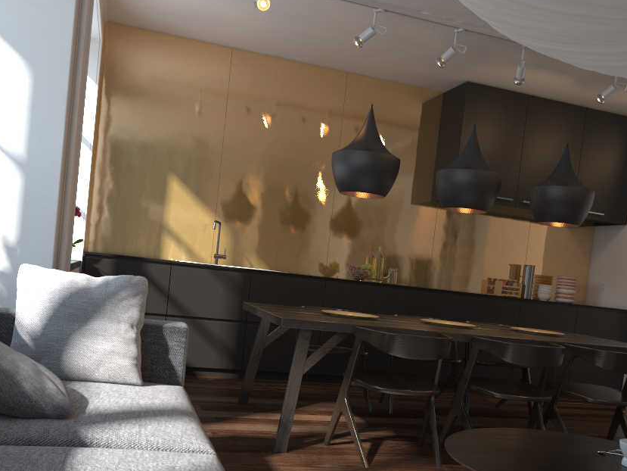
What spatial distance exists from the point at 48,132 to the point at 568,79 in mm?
4465

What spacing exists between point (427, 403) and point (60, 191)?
216 cm

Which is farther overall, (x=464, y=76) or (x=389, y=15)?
(x=464, y=76)

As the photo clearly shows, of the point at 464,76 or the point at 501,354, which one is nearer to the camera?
the point at 501,354

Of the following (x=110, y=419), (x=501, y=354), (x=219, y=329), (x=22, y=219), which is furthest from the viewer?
(x=219, y=329)

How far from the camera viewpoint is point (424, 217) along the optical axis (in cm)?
657

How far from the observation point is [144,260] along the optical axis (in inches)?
203

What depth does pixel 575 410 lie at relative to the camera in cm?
549

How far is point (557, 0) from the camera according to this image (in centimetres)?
127

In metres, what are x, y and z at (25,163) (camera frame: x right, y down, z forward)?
(-1.23, -0.30, 2.94)

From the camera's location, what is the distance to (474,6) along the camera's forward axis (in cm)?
149

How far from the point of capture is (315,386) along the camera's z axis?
5323 millimetres

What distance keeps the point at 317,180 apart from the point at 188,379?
2.25 meters

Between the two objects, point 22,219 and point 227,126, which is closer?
point 22,219

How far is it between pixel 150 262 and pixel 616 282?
459 cm

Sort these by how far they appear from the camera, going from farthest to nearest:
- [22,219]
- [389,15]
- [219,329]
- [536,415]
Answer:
1. [219,329]
2. [389,15]
3. [536,415]
4. [22,219]

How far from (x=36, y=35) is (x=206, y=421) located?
2142mm

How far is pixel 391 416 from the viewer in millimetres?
4463

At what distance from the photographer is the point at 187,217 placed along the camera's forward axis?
19.5 ft

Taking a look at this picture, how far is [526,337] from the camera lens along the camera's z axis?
385cm

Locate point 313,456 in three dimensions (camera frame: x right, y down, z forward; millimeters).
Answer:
(-1, 1109, 3279)

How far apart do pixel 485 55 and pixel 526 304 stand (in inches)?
87.3

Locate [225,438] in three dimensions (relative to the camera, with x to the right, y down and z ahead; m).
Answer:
(-0.47, 1.07, 3.46)
